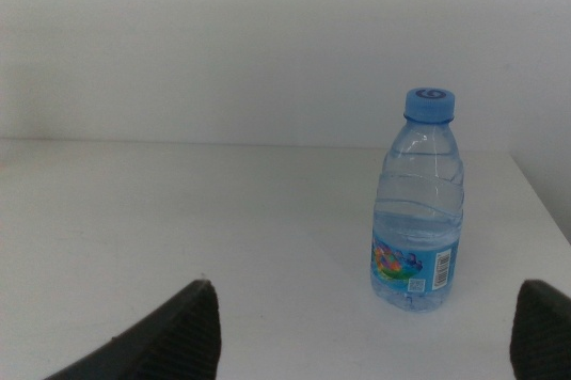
The estimated depth of the bottle at (421, 193) from the camera is 32.7 centimeters.
The breadth of the bottle at (421, 193) is about 6.0 centimeters.
